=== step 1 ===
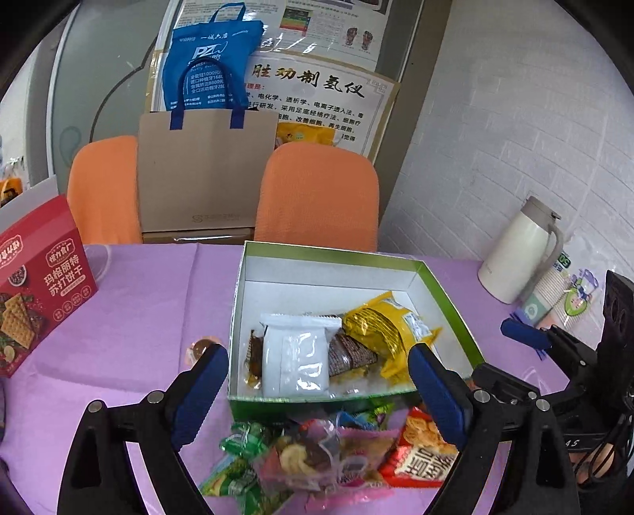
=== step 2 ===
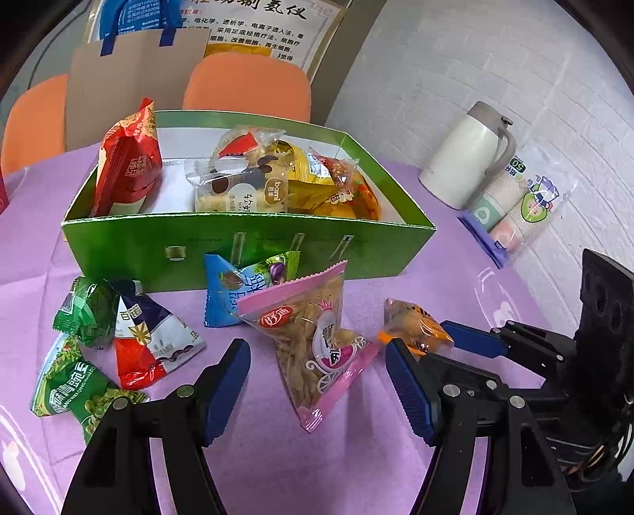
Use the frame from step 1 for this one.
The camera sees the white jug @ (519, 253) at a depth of 40.8cm.
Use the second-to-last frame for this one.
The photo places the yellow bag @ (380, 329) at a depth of 23.9cm.
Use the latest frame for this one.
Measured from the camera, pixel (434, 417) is 6.3cm away.
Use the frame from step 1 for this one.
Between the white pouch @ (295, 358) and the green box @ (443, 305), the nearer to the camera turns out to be the white pouch.
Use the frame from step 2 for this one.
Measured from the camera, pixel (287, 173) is 15.4cm away.
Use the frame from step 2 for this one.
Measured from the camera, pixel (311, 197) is 20.1cm away.
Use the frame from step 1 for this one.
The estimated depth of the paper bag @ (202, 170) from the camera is 59.6cm.
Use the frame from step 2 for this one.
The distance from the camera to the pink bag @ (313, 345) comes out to 12.6cm.
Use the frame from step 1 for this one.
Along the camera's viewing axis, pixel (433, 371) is 8.6cm out.
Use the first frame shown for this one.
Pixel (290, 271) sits 34.7cm from the camera.
